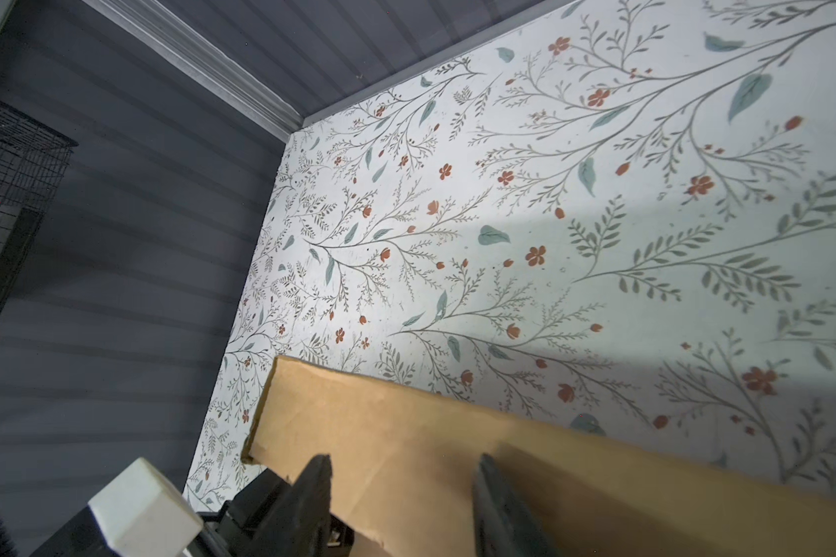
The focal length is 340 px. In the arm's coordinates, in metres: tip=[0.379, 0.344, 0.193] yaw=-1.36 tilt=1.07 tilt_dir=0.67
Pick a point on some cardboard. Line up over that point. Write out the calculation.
Cardboard: pixel (646, 518)
Spot straight below the gripper: (430, 470)
Gap right in the picture ≈ 0.056 m
Gap up in the picture ≈ -0.007 m
Picture right, in the arm's axes = (cos(yaw), sin(yaw)) = (cos(-1.36), sin(-1.36)) = (0.209, -0.978)
Picture up, in the arm's axes = (-sin(yaw), cos(yaw)) = (0.978, 0.209)
Move = gap right * picture right + gap up * picture up = 0.056 * (0.209, -0.978) + (-0.007) * (0.978, 0.209) = (0.005, -0.056) m
Target = tip + move = (0.379, 0.344) + (0.005, -0.056) = (0.384, 0.288) m
Length of the move = sqrt(0.005^2 + (-0.056)^2) = 0.056 m
Already lined up (within 0.02 m)? 0.056 >= 0.02, so no
